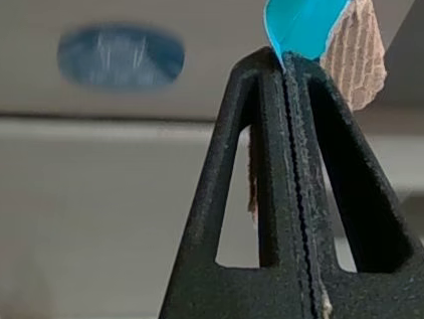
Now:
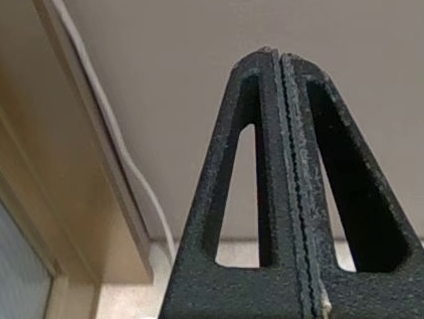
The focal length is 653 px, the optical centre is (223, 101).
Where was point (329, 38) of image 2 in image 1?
[143, 214]
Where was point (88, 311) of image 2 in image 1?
out of view
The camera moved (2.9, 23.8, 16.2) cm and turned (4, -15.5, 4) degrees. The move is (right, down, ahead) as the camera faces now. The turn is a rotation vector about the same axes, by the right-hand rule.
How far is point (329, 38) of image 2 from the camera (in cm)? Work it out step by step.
Same point in image 1: (143, 214)
Lens distortion: small
Corrected for the turn = (143, 214) rotated by (-4, 15.5, -4) degrees = (331, 262)
Shift in y = 262 − 38 = 224 px
Pixels from centre = 262 − 101 = 161 px
Depth = (focal length × move down − pixels from centre × move ahead) / shift = (653 × 23.8 − 161 × 16.2) / 224 = (15541.4 − 2608.2) / 224 = 12933.2 / 224 = 57.7 cm
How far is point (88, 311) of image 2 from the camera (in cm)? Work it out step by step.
Same point in image 1: out of view, so can't triangulate
Depth by eye ≈ 79.3 cm
